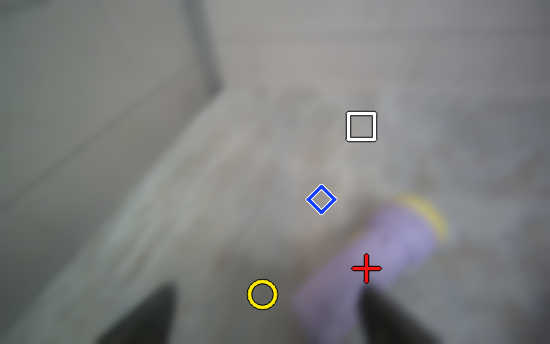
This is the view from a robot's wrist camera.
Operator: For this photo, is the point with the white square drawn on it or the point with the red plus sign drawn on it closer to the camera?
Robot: The point with the red plus sign drawn on it
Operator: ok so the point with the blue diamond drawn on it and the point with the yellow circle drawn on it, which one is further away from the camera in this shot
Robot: The point with the blue diamond drawn on it
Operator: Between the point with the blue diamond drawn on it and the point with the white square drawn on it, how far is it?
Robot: Roughly 14.0 cm
